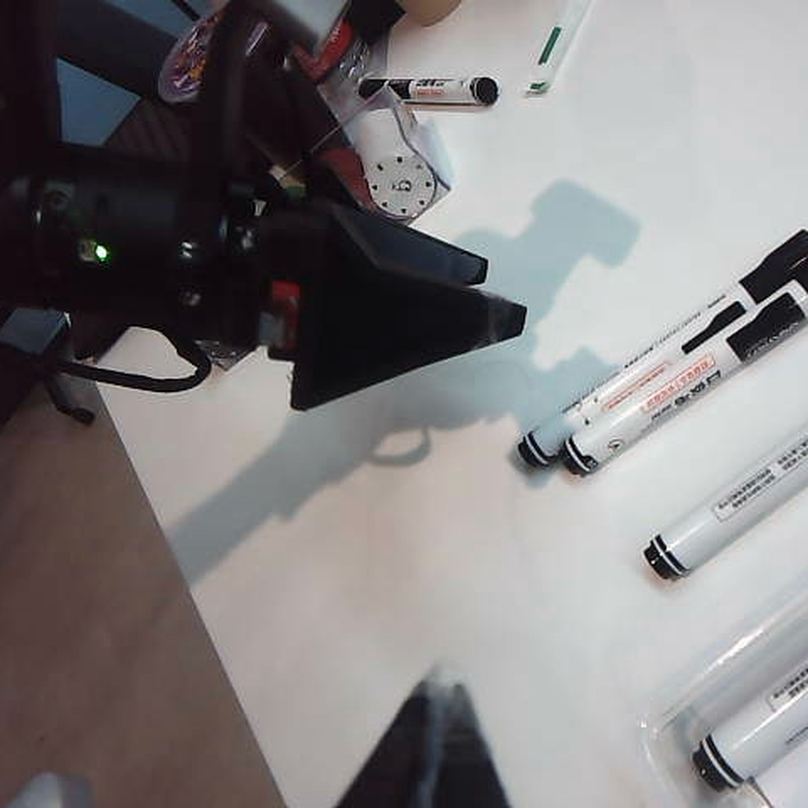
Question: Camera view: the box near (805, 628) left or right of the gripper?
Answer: Right.

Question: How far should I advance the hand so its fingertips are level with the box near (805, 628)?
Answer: 0.109 meters.

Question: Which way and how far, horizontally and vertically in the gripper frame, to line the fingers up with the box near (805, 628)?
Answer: 0.099 meters to the right; 0.106 meters down.

